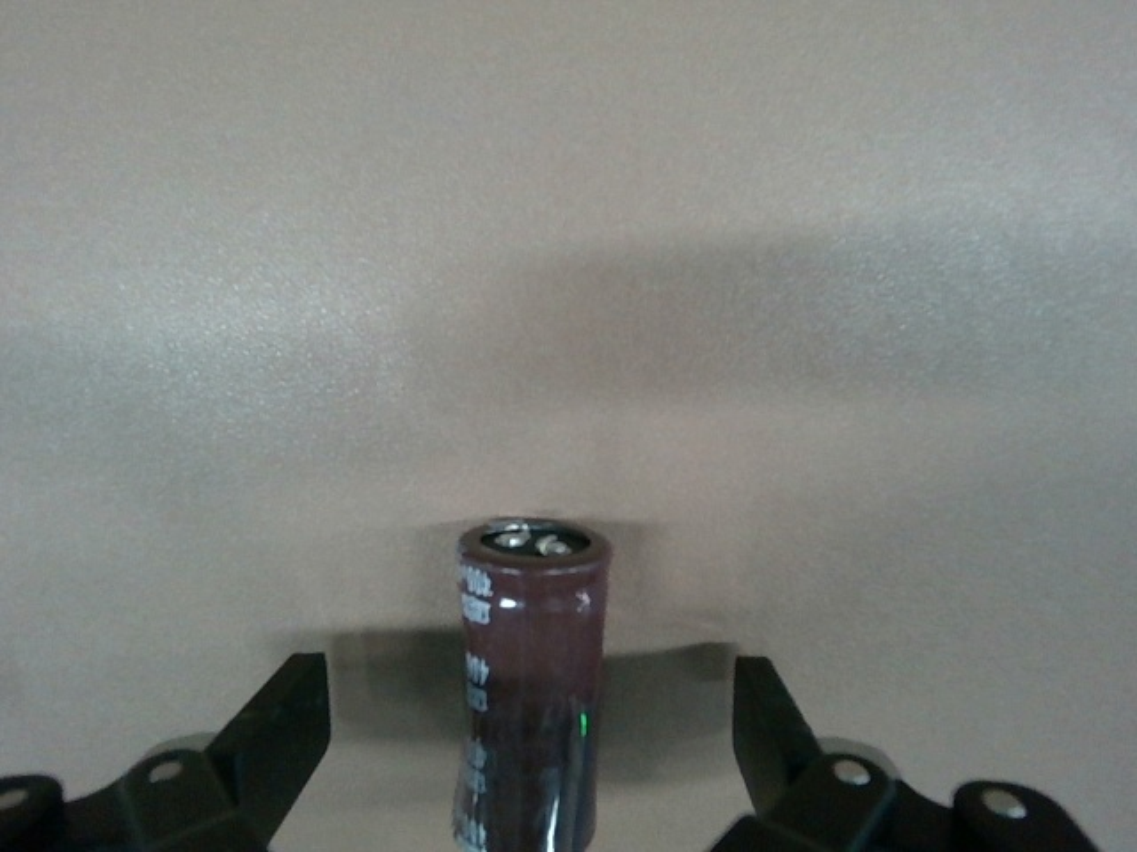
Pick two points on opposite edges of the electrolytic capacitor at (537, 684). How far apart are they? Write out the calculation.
True size ≈ 2.5 cm
Endpoints: (466, 683), (599, 685)
Size in pixels = √((599 - 466)² + (685 - 683)²) = 133 px
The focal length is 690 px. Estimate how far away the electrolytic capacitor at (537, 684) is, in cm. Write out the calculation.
Depth = focal length · true size / size in pixels = 690 · 2.5 / 133 = 13.0 cm
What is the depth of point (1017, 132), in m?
0.133
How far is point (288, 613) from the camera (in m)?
0.152
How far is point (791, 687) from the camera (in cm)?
15.2
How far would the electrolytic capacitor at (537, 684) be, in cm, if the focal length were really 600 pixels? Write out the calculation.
Depth = focal length · true size / size in pixels = 600 · 2.5 / 133 = 11.3 cm
